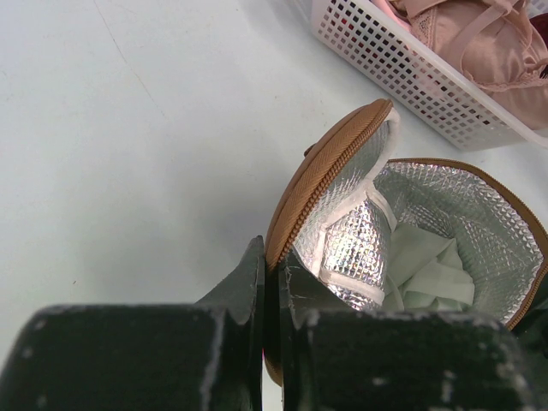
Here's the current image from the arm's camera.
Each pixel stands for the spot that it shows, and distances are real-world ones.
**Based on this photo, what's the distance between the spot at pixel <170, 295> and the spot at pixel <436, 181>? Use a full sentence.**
The distance separating the spot at pixel <170, 295> and the spot at pixel <436, 181> is roughly 23.8 centimeters.

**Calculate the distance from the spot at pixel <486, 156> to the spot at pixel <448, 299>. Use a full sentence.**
The spot at pixel <486, 156> and the spot at pixel <448, 299> sit about 31.6 centimeters from each other.

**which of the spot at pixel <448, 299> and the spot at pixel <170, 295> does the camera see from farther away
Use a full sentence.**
Of the pair the spot at pixel <448, 299> and the spot at pixel <170, 295>, the one farther out is the spot at pixel <170, 295>.

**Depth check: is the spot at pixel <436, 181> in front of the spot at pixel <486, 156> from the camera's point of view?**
yes

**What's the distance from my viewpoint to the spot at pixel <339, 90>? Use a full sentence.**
The distance from the camera to the spot at pixel <339, 90> is 42.5 centimeters.

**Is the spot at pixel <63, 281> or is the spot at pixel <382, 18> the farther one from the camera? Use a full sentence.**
Out of the spot at pixel <63, 281> and the spot at pixel <382, 18>, the one further from the camera is the spot at pixel <382, 18>.

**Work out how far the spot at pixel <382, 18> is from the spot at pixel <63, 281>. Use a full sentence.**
The actual distance between the spot at pixel <382, 18> and the spot at pixel <63, 281> is close to 38.6 centimeters.

